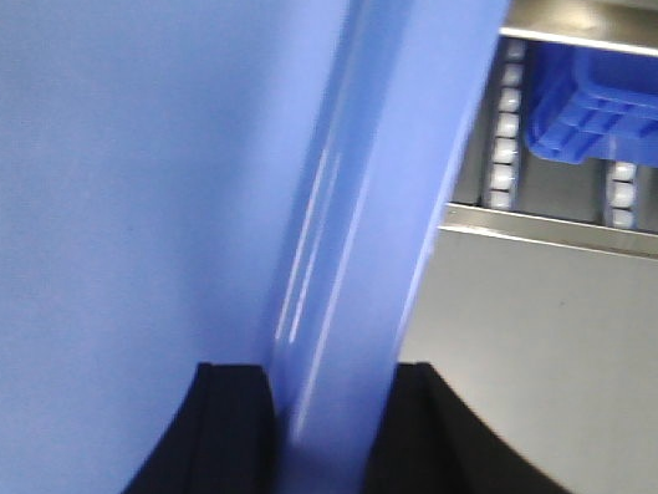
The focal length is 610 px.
I want to know how far point <146, 86> is from the camera. (in centimetres) Return JSON.

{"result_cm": 16}

the depth at point <187, 472>? (in centimetres) Return JSON.

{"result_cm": 8}

In terms of depth, which comes first from the camera: point <264, 373> or point <47, 147>? Return JSON.

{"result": "point <264, 373>"}

How far is point <146, 86> to point <187, 472>? (in centimetres) Return JSON.

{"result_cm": 11}

need distance point <192, 431> to point <264, 373>
(in centimetres) Return JSON.

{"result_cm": 2}

Give the 3D distance separating point <220, 254> and point <315, 296>. (in centimetres) Return JSON.

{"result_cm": 5}

Please report the distance between the lens and point <192, 431>. (in centimetres) Return JSON.

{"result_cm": 9}

